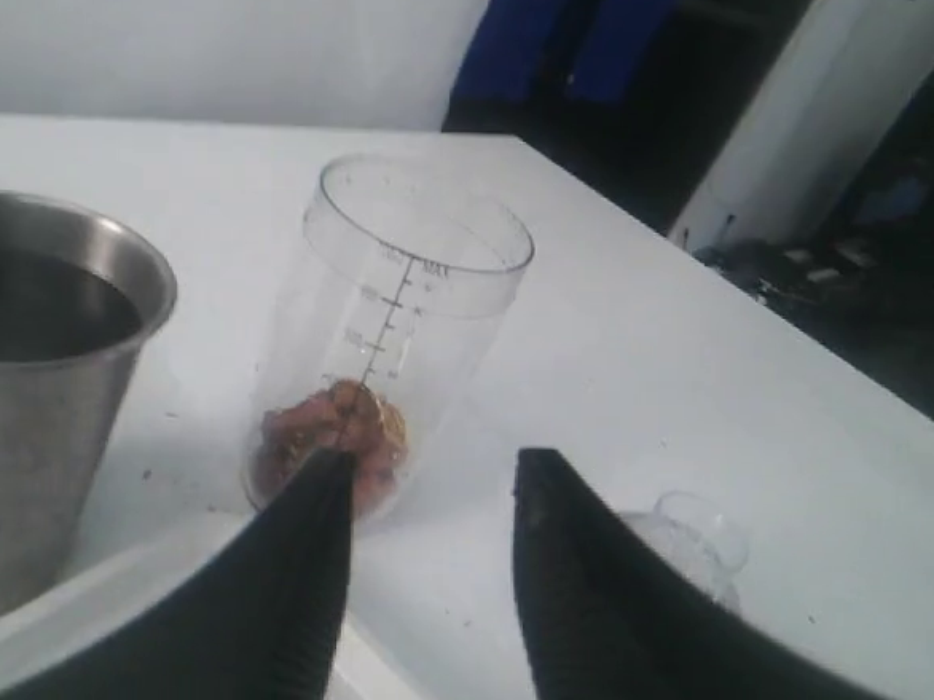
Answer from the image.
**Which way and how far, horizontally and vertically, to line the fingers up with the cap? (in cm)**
10.4 cm right, 13.6 cm down

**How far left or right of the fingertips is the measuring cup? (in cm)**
0.9 cm left

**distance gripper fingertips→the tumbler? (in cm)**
13.4 cm

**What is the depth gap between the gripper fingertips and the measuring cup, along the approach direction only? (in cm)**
15.5 cm

